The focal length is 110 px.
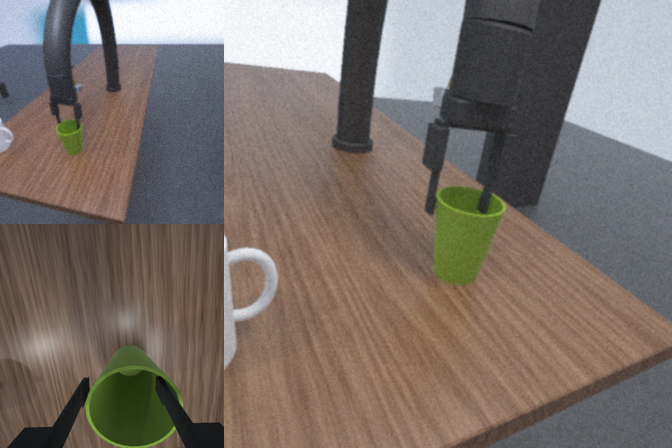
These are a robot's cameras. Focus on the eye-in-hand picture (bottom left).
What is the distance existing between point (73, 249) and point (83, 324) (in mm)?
109

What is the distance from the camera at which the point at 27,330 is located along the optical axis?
0.206m

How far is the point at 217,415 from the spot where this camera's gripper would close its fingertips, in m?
0.229

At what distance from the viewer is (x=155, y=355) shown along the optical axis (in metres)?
0.187

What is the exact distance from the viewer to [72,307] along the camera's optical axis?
189mm

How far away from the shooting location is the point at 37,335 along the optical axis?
0.205m

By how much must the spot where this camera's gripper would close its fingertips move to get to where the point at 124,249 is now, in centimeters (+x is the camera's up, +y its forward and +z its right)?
(17.3, 4.8, 0.7)

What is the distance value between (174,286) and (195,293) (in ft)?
0.113

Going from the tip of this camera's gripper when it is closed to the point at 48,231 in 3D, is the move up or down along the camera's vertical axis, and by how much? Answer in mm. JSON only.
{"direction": "up", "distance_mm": 196}

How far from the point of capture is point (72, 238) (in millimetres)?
170

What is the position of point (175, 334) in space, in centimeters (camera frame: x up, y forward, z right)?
(0.2, 17.7, 10.5)

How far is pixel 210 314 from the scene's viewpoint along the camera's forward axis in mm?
164

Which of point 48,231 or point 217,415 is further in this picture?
point 217,415

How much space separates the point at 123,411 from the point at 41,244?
254 mm

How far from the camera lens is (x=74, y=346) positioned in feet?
0.661

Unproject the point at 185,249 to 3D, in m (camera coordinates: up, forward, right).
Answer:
(0.124, 0.153, 0.106)

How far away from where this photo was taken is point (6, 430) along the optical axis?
0.255 metres

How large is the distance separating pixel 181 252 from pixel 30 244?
0.219m

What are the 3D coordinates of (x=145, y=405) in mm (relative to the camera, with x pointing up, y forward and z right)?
(-85, 135, 42)

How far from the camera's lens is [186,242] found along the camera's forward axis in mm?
151

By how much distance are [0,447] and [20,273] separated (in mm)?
353

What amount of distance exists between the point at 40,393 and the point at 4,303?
0.165 m
